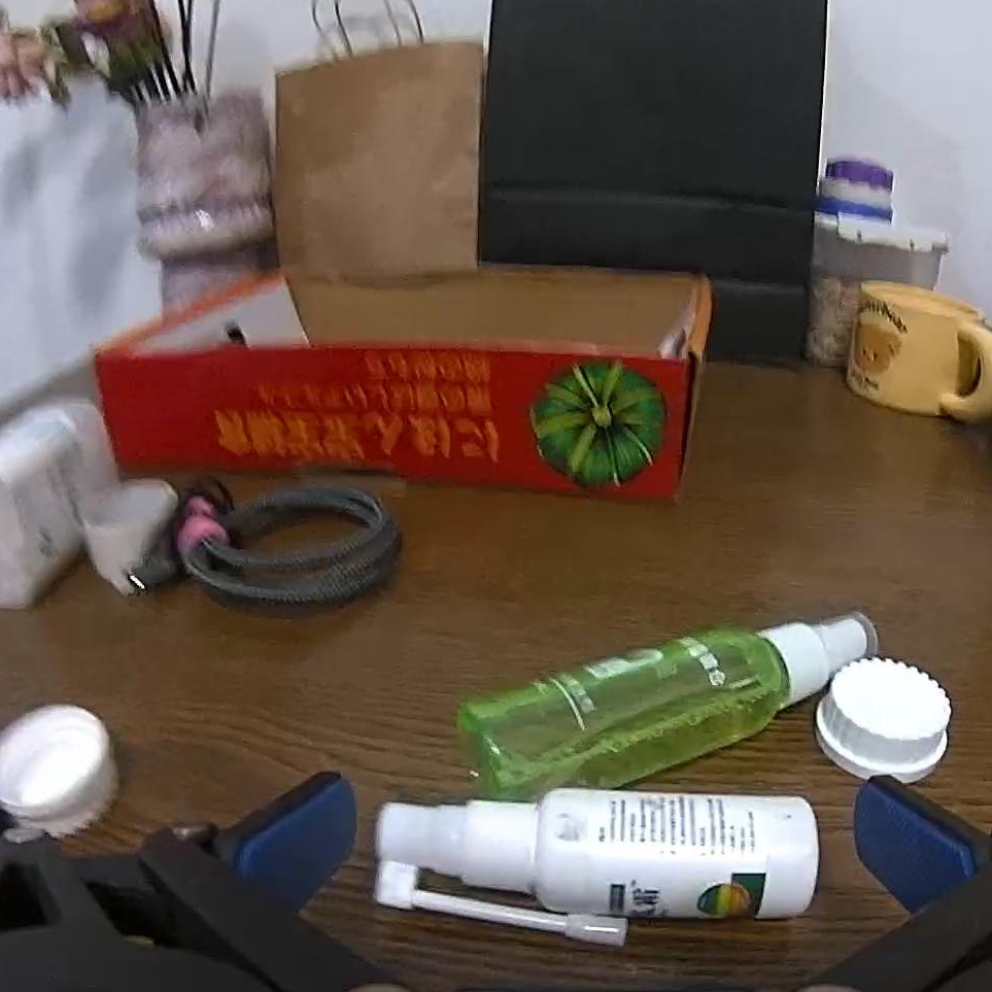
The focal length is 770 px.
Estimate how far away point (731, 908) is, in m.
0.150
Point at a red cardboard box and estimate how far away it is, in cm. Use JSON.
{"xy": [534, 378], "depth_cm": 32.0}
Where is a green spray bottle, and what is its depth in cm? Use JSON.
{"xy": [625, 718], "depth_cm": 18.4}
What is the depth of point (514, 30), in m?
0.453
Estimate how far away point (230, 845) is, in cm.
9.2
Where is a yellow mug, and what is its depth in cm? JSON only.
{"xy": [923, 350], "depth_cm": 47.0}
